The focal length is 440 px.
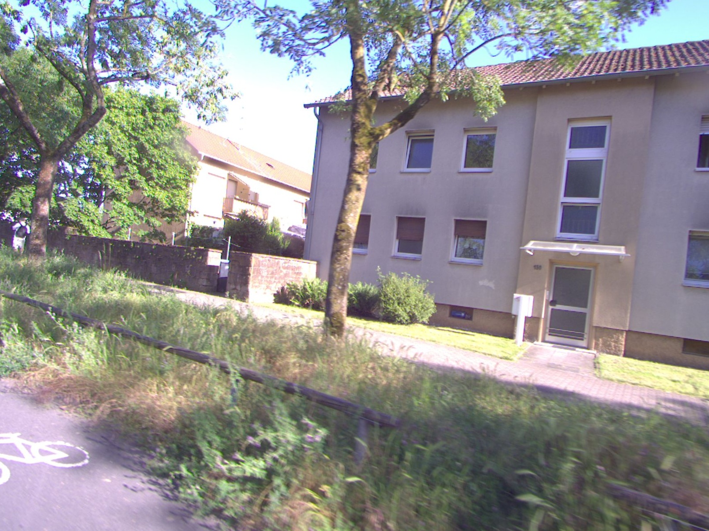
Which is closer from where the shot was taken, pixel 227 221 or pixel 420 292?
pixel 420 292

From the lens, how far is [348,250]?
19.4 feet

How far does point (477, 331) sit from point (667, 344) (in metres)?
4.81

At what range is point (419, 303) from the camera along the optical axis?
467 inches

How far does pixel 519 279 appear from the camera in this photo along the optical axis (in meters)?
12.2

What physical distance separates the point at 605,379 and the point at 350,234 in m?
5.54

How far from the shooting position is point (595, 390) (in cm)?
680

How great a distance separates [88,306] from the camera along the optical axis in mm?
6227

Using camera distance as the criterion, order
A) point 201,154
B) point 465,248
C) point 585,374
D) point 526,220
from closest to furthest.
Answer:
1. point 585,374
2. point 526,220
3. point 465,248
4. point 201,154

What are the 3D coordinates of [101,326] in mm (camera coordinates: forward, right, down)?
(5705, -3212, 752)

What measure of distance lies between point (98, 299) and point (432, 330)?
7.57m

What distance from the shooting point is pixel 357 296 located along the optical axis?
12.8 metres

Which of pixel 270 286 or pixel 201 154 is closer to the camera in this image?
pixel 270 286

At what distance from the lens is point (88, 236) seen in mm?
21910

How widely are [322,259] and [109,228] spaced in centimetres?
1721

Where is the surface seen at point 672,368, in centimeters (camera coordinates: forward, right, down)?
(950, 720, 224)

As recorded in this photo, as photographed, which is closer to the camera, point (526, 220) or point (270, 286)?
point (526, 220)

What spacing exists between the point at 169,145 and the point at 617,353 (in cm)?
2489

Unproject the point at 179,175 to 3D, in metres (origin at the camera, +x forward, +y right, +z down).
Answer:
(24.31, -9.46, -4.67)

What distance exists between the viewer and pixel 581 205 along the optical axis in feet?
39.0

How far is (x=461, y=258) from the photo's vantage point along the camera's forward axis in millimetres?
13663

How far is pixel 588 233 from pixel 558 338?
2884 mm

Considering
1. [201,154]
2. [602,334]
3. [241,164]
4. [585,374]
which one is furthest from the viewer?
[241,164]
